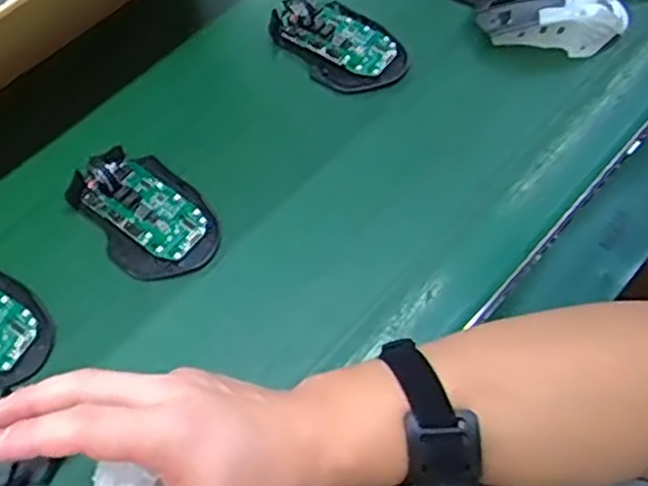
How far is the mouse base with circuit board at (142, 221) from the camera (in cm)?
49.4
